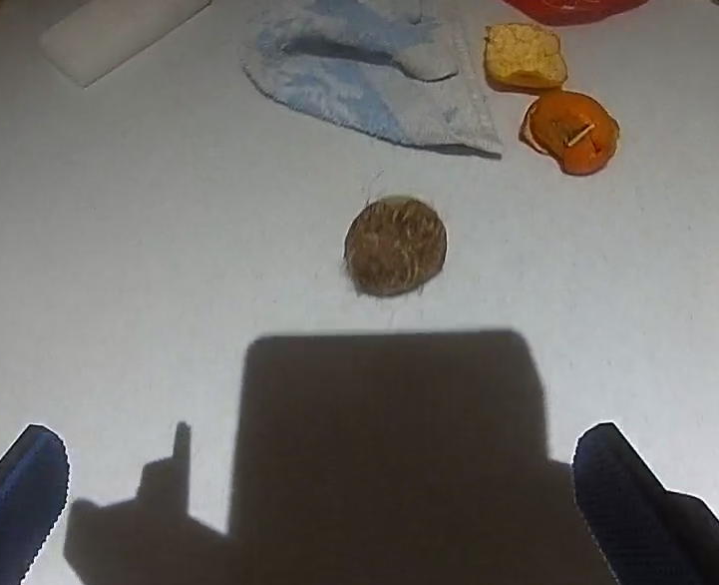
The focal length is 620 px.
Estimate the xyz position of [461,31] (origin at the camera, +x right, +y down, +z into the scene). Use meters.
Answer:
(0.055, -0.135, 0.297)

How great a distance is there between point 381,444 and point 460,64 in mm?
187

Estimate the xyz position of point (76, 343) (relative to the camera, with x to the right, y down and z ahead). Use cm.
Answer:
(-10.9, 2.1, 22.0)

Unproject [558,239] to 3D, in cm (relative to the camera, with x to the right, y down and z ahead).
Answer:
(7.6, -1.9, 22.4)

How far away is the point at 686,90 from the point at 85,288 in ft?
0.96

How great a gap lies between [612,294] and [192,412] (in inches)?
6.00

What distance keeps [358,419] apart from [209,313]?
69 mm

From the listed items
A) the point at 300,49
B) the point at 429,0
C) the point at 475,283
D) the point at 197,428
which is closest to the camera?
the point at 197,428

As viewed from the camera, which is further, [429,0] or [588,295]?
[429,0]

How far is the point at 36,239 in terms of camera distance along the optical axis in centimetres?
25.3

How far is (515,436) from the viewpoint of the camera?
0.18 meters

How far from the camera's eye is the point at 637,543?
8.4cm

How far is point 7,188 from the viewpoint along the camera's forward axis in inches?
10.84

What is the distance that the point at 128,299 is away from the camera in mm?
229

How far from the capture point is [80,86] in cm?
31.5

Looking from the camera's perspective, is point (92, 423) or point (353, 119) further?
point (353, 119)

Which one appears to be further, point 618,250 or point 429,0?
point 429,0

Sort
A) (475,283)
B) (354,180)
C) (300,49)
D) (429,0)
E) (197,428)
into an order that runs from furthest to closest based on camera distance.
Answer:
(429,0) → (300,49) → (354,180) → (475,283) → (197,428)

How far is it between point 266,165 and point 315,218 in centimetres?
3.9

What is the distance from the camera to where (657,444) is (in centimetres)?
17.7

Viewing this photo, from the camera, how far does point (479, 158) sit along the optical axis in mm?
251

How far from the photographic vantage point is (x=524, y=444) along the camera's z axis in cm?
18.4

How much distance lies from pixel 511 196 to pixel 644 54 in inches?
5.18
